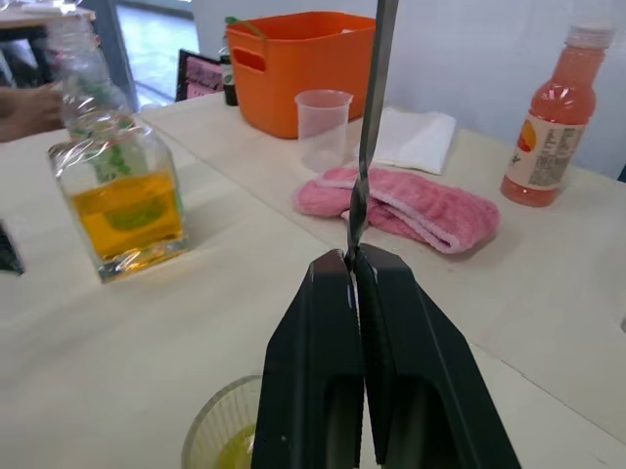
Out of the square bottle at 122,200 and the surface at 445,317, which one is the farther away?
The square bottle at 122,200.

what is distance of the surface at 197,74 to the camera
1.055 m.

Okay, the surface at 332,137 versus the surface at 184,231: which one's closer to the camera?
The surface at 184,231.

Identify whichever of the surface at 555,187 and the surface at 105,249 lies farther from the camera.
The surface at 555,187.

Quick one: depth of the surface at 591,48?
0.379 m.

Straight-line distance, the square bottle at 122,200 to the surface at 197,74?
0.851 m.

